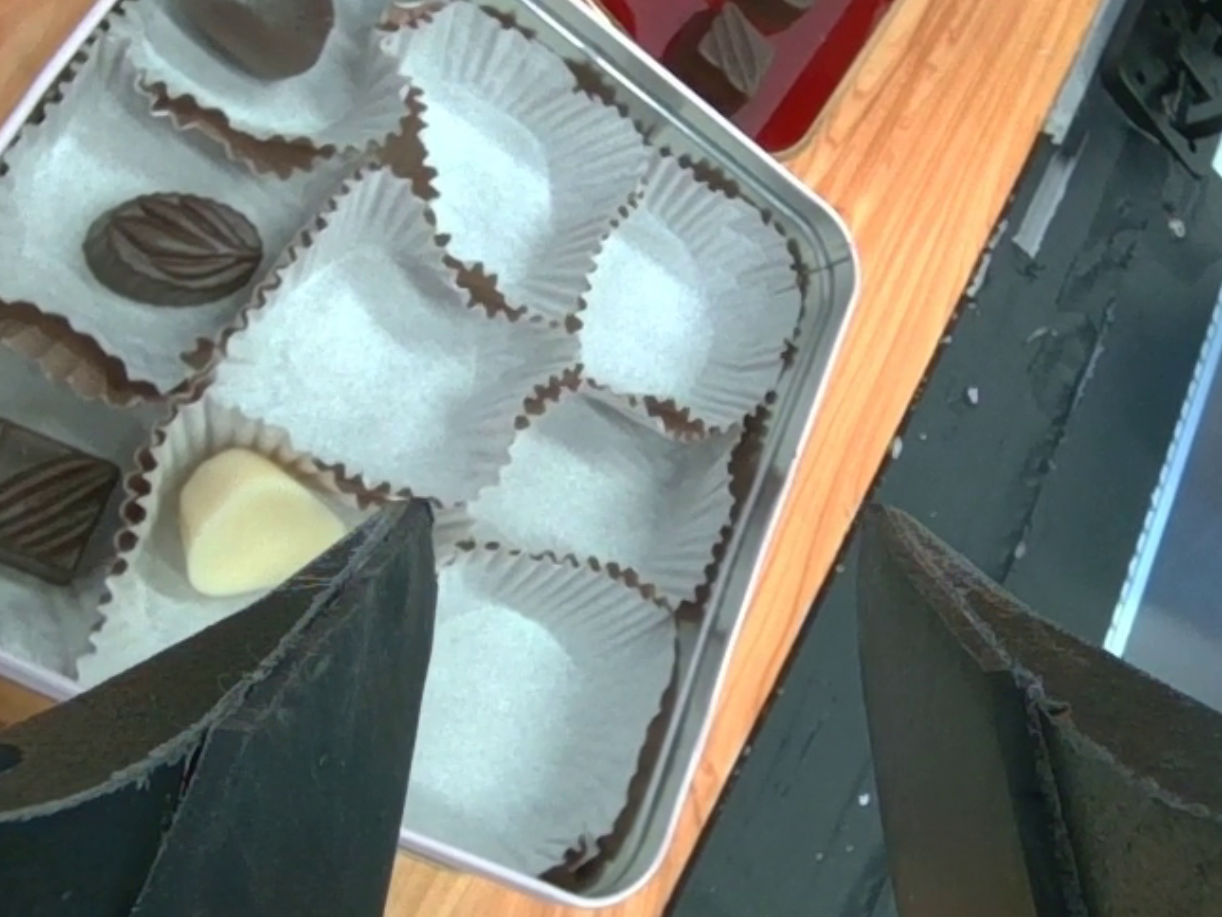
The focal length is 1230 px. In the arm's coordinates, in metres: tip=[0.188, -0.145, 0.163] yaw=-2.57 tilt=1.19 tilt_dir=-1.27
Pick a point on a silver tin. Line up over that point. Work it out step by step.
Silver tin: pixel (798, 220)
Where the gripper would land: (267, 605)
Gap right in the picture ≈ 0.124 m
Gap up in the picture ≈ 0.106 m
Picture right, in the arm's axes = (cos(yaw), sin(yaw)) = (cos(-2.57), sin(-2.57)) = (-0.841, -0.541)
Picture up, in the arm's axes = (-sin(yaw), cos(yaw)) = (0.541, -0.841)
Move = gap right × picture right + gap up × picture up = 0.124 × (-0.841, -0.541) + 0.106 × (0.541, -0.841) = (-0.047, -0.156) m
Goal = tip + move = (0.188, -0.145) + (-0.047, -0.156) = (0.141, -0.301) m
Distance to move = √((-0.047)² + (-0.156)²) = 0.163 m
Already lined up (within 0.02 m)? 0.163 ≥ 0.02, so no
